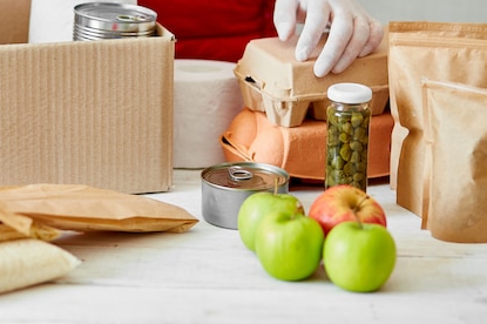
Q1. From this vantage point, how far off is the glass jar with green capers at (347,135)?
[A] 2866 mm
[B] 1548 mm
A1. B

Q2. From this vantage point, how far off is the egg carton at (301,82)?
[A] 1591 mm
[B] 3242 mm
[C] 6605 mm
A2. A

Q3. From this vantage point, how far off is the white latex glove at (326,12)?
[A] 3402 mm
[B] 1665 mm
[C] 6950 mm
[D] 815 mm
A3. B

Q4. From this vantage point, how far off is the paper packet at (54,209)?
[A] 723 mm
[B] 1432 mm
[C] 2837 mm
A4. B

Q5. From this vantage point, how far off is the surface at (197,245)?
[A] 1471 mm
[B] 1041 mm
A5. A

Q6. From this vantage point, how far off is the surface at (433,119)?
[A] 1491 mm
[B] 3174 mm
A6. A

